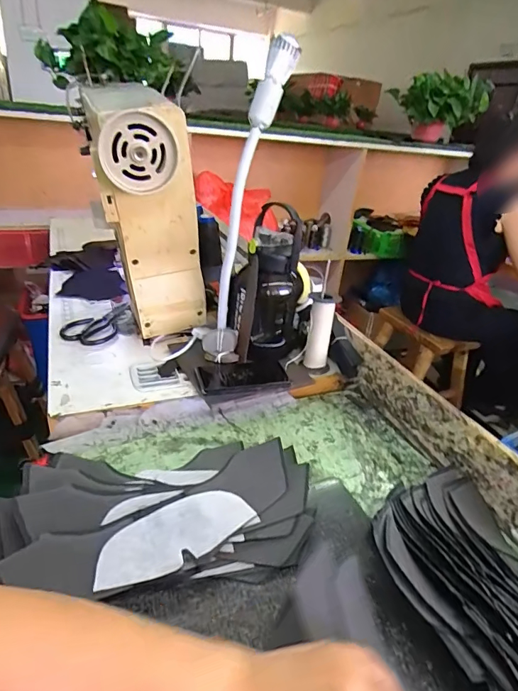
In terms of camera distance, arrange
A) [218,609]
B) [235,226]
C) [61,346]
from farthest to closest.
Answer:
[61,346] > [235,226] > [218,609]

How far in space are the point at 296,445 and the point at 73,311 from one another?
22.96 inches

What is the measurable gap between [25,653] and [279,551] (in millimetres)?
258

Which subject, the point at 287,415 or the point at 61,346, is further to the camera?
the point at 61,346

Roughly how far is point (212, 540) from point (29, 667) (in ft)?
0.645

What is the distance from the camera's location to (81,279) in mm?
1152

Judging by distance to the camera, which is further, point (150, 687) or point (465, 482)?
point (465, 482)

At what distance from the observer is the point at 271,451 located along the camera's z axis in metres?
0.529

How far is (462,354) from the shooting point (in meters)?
1.740

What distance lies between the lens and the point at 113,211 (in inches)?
27.02

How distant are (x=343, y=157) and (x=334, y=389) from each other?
5.709 ft

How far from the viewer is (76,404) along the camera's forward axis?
2.164 ft

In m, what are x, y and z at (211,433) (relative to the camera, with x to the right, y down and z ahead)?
(-0.075, 0.138, 0.676)

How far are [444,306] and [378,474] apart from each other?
3.984 ft

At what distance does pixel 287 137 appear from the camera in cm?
196.6

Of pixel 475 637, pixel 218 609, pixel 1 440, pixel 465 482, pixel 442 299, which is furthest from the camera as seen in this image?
pixel 442 299

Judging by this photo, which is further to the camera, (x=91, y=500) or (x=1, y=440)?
(x=1, y=440)

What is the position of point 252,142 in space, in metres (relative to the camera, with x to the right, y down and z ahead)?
(-0.011, -0.317, 0.673)

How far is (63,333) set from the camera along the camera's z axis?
83.0 cm

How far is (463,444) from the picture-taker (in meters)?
0.610

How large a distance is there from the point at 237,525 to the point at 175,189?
0.512m

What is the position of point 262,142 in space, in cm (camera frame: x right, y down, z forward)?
(1.4, -90.9, 193.0)

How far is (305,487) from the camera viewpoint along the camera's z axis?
1.678 ft
